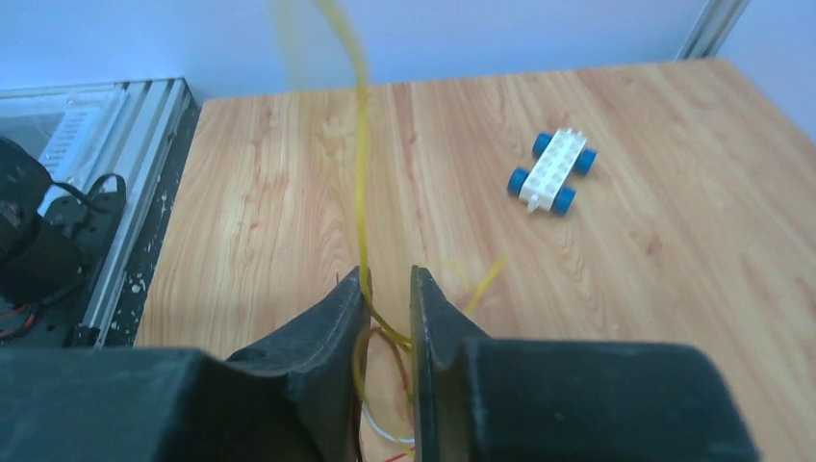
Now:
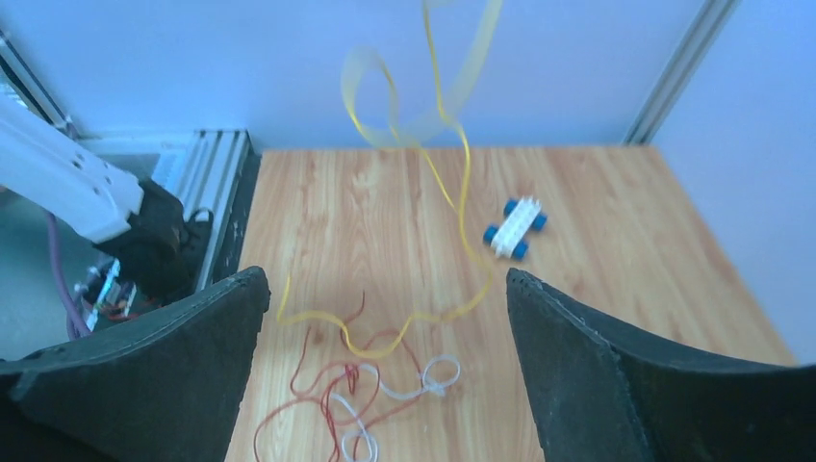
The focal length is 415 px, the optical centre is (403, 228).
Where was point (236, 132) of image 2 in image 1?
[169, 80]
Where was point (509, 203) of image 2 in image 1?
[540, 139]
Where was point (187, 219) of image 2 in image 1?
[86, 191]
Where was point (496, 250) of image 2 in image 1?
[528, 202]
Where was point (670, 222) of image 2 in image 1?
[768, 150]
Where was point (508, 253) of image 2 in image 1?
[547, 204]
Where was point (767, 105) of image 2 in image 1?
out of view
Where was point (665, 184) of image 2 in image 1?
[749, 102]
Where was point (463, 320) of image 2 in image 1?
[486, 300]
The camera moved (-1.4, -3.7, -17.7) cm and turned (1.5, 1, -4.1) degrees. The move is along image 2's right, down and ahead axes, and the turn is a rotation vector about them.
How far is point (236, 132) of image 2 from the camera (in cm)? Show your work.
Same point in image 1: (169, 80)
Lens distortion: small
Corrected for the turn = (169, 80) rotated by (-1.5, -1, 4.1) degrees = (172, 74)
Shift in x = 172 - 236 = -64 px
Pixels from centre = 172 - 403 = -231 px
Depth = (focal length × move right - pixels from centre × move ahead) / shift = (415 × (-1.4) - (-231) × (-17.7)) / (-64) = (-581 - 4088.7) / (-64) = -4669.7 / (-64) = 73.0 cm
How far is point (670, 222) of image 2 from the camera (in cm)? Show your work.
Same point in image 1: (768, 150)
Lens distortion: small
Corrected for the turn = (768, 150) rotated by (-1.5, -1, 4.1) degrees = (758, 188)
Shift in x = 758 - 670 = 88 px
Pixels from centre = 758 - 403 = 355 px
Depth = (focal length × move right - pixels from centre × move ahead) / shift = (415 × (-1.4) - 355 × (-17.7)) / 88 = (-581 - (-6283.5)) / 88 = 5702.5 / 88 = 64.8 cm
